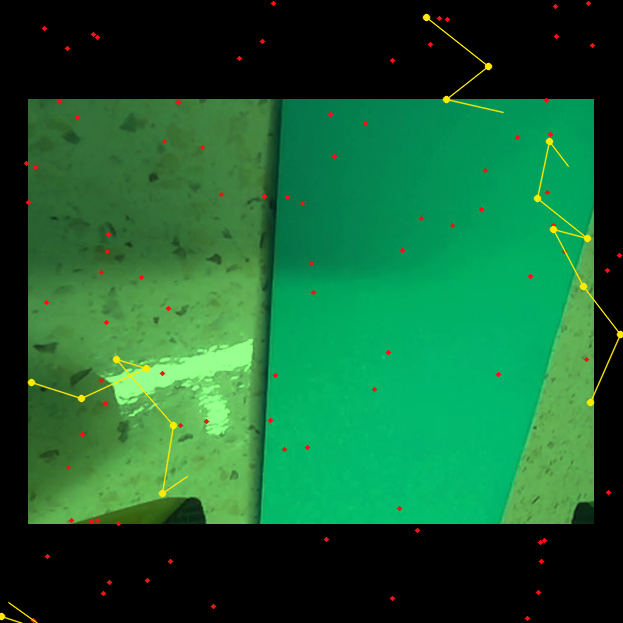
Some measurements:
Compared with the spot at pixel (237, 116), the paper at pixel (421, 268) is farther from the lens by 0.039 m.
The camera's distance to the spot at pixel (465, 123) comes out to 0.129 m.
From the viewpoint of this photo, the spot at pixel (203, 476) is 0.120 m away.
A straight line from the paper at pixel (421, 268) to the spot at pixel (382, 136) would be 0.036 m long.
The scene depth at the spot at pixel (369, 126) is 0.114 m.
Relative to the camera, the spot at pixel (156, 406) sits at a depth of 0.108 m.
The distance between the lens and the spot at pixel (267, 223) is 0.108 m.
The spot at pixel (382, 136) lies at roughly 0.117 m from the camera.
